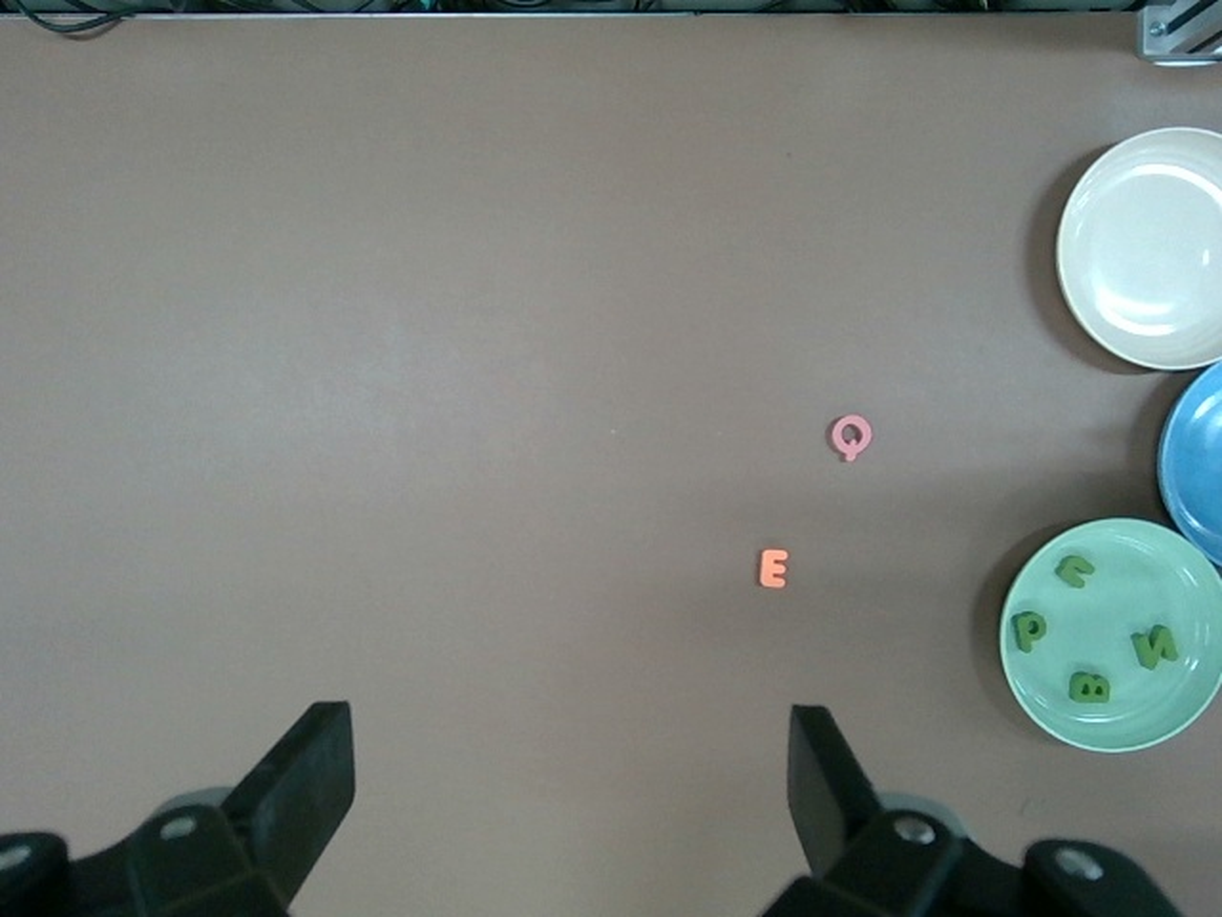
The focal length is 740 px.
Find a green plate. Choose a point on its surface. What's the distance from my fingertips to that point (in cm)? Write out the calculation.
Where the fingertips would meet: pixel (570, 746), depth ≈ 16.4 cm
Green plate: pixel (1114, 610), depth ≈ 63.9 cm
Forward = object depth - fingertip depth = 63.9 - 16.4 = 47.5 cm
Right of the fingertips ≈ 44.3 cm
Down from the fingertips ≈ 6.3 cm
Total distance = √(forward² + right² + down²) = √(47.5² + 44.3² + 6.3²) = 65.3 cm
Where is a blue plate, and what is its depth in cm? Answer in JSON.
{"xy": [1190, 453], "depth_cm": 62.7}
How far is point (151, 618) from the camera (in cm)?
62.8
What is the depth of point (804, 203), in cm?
62.7
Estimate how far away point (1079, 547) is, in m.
0.631
